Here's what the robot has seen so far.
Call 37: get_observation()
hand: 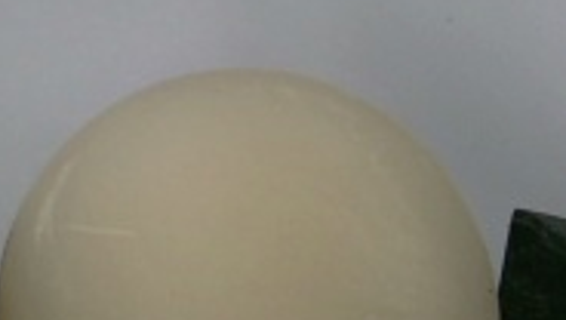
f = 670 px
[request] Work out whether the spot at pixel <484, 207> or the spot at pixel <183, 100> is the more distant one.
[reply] spot at pixel <484, 207>
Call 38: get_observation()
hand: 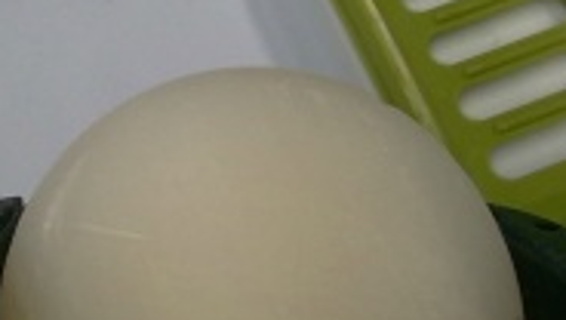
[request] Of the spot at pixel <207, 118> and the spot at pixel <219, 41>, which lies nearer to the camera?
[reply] spot at pixel <207, 118>
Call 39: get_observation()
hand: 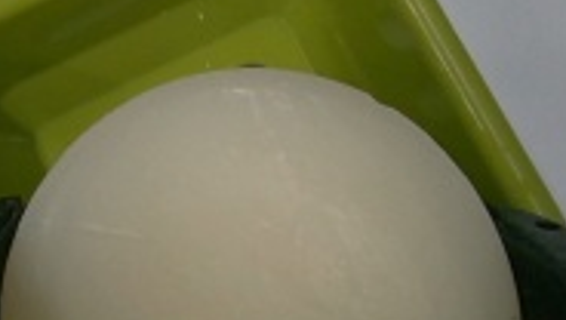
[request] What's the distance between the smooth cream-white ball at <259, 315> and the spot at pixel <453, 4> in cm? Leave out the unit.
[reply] 11
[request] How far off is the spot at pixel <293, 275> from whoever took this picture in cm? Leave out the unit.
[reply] 7
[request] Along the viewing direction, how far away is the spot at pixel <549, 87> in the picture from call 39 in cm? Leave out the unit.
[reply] 15
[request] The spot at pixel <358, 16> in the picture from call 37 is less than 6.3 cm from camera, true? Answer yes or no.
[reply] No.
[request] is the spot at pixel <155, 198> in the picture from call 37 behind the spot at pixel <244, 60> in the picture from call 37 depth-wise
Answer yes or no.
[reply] No.
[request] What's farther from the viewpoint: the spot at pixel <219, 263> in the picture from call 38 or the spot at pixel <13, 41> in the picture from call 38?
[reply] spot at pixel <13, 41> in the picture from call 38
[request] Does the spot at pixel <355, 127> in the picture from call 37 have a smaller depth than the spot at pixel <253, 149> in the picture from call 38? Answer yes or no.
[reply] No.
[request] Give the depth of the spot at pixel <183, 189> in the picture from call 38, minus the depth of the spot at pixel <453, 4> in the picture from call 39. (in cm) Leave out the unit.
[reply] -8
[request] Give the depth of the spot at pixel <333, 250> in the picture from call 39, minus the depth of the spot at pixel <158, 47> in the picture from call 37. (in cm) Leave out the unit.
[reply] -6
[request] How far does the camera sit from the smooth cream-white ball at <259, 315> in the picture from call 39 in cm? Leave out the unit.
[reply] 7
